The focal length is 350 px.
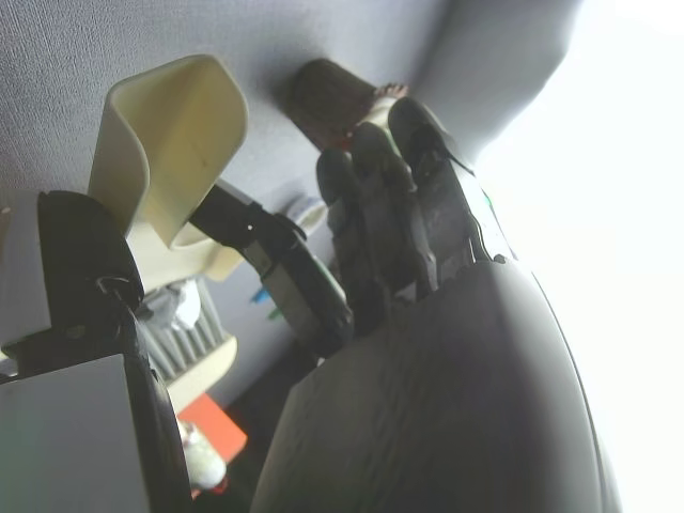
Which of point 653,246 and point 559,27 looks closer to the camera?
point 559,27

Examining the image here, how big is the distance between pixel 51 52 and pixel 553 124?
0.35m

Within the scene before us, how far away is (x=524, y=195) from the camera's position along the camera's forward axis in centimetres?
37.9

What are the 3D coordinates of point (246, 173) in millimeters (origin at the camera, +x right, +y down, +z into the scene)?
(-78, -65, 231)

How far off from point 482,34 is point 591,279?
11.05 inches

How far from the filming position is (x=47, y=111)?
0.387ft

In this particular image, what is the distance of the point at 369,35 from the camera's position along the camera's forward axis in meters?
0.23

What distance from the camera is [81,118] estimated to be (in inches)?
5.06

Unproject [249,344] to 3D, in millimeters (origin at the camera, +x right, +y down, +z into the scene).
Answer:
(-174, 108, 528)

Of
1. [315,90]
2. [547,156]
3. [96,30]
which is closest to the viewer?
[96,30]

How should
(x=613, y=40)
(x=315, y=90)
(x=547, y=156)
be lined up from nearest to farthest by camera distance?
(x=315, y=90), (x=613, y=40), (x=547, y=156)

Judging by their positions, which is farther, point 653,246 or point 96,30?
point 653,246

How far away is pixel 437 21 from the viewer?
0.28 meters

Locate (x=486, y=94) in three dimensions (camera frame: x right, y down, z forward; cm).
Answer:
(10.2, -15.1, 29.8)

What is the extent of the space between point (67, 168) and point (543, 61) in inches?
11.79

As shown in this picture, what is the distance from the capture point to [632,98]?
0.28 meters

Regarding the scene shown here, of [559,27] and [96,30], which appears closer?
[96,30]

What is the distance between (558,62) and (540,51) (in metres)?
0.01

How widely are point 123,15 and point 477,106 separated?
27.1 centimetres

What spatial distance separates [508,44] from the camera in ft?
0.87

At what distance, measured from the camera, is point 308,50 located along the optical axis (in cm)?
19.4

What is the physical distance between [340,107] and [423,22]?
0.447ft

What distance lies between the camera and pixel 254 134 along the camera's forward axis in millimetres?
210
